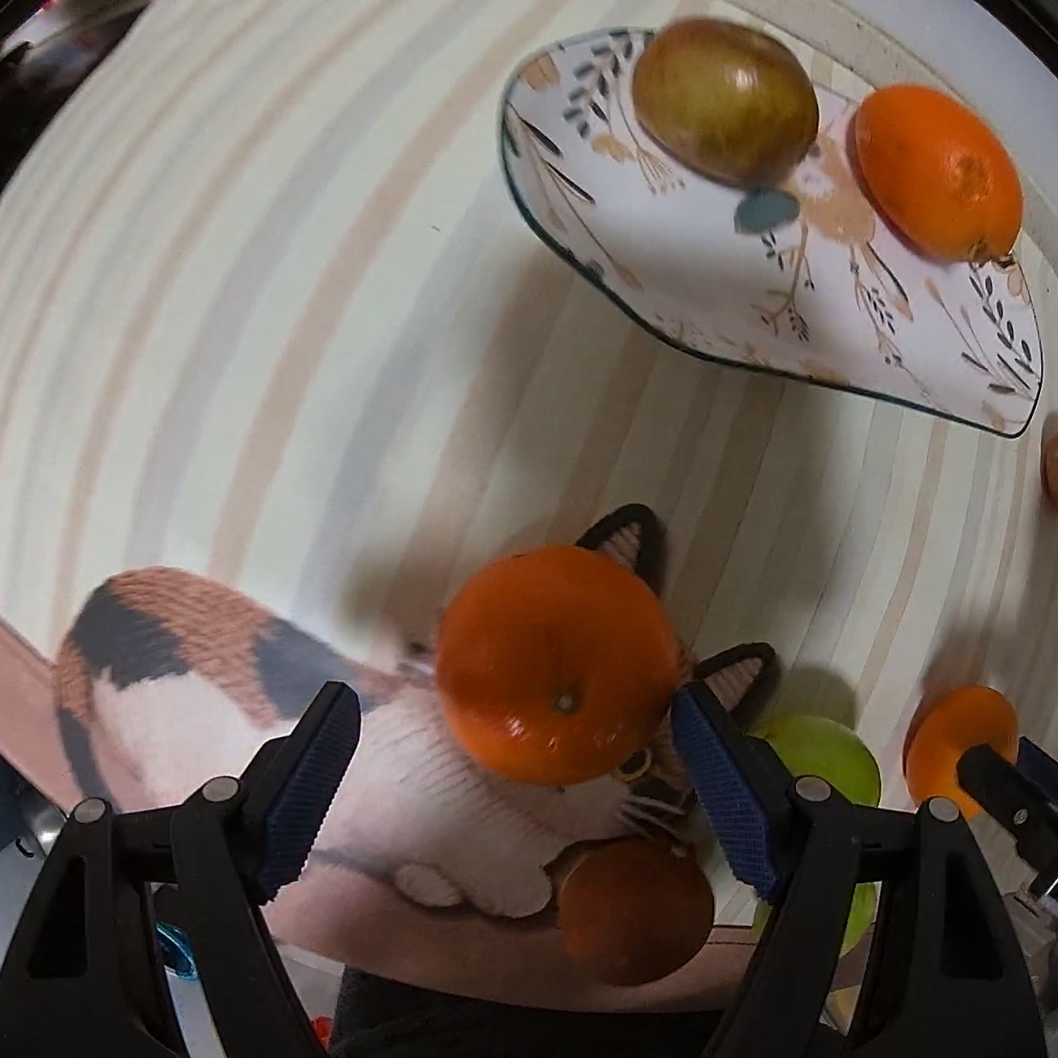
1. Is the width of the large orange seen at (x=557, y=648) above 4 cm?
Yes
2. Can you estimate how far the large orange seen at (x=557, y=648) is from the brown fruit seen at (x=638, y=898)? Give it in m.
Around 0.088 m.
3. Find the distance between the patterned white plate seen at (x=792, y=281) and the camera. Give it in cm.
Roughly 14.0 cm from the viewpoint.
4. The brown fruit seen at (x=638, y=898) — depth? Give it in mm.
The brown fruit seen at (x=638, y=898) sits about 121 mm away.
